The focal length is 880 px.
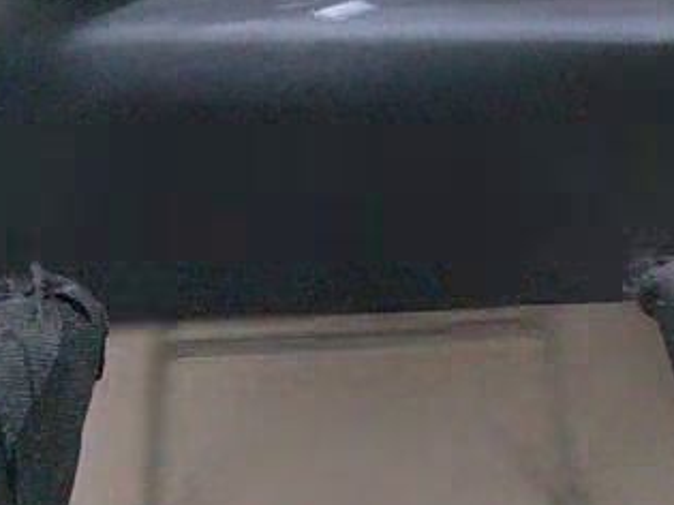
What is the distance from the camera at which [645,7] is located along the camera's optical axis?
10.15 inches

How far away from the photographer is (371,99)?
247mm

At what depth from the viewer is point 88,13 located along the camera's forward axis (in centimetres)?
23.4

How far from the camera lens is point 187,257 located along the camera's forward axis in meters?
0.271

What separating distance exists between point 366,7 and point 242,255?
84 mm

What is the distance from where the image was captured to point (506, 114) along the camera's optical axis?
255mm

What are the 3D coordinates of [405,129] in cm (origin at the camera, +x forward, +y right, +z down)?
(25.3, 2.0, -3.5)

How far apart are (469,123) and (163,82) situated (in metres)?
0.088

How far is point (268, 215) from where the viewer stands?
26.5 cm

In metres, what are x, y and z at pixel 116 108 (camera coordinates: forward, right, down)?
(0.241, -0.061, -0.040)

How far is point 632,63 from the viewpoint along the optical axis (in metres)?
0.252

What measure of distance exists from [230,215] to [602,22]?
0.122m

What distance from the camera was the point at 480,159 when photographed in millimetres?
262

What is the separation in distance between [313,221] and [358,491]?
24.89 inches

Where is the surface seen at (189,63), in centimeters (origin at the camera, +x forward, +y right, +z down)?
(23.6, -4.0, -5.1)

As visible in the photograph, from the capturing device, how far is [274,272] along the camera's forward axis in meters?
0.277
